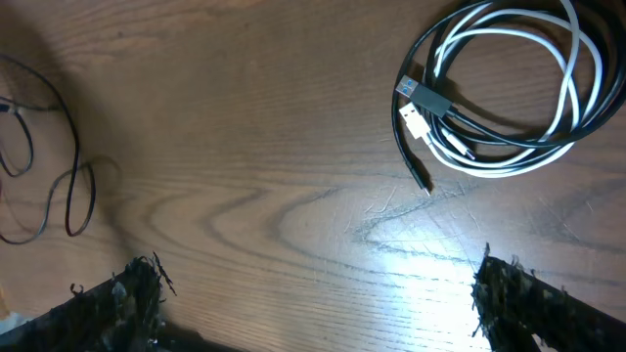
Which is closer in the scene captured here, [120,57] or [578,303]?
[578,303]

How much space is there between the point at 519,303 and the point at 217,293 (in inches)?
14.71

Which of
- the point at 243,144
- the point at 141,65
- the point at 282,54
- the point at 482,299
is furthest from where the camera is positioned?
the point at 141,65

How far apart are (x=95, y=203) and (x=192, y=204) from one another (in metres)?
0.210

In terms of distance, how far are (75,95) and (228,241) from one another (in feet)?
1.055

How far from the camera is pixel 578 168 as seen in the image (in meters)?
0.205

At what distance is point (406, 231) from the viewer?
26.6 centimetres

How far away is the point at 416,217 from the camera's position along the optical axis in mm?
260

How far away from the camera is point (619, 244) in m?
0.203

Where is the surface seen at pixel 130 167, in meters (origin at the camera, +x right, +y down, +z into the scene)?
(-0.241, -0.009, 0.424)

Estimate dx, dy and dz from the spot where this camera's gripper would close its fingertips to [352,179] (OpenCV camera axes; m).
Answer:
(0.037, -0.031, 0.185)

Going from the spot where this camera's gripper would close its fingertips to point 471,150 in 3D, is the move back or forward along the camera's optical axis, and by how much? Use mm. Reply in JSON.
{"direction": "forward", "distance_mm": 136}

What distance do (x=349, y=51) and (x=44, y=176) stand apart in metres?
0.570

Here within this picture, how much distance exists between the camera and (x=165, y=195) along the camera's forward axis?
40.0 centimetres

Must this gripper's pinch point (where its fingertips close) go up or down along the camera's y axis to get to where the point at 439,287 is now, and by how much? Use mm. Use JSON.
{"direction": "down", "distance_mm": 59}

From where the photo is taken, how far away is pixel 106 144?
44.0cm

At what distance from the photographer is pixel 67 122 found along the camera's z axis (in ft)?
1.561

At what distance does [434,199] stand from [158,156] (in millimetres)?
322

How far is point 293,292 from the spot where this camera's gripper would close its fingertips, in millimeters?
255

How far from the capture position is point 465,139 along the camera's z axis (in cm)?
22.7

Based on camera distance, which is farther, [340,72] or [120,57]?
[120,57]

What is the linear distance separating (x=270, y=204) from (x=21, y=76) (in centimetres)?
50.7

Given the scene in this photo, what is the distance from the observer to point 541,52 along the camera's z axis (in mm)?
203

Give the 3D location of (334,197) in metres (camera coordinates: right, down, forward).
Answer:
(0.022, 0.021, 0.291)

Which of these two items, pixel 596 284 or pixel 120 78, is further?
pixel 120 78

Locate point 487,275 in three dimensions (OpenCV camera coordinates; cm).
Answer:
(4.9, 2.8, 8.6)

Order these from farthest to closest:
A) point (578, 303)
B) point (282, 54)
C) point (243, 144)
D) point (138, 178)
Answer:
point (138, 178)
point (243, 144)
point (282, 54)
point (578, 303)
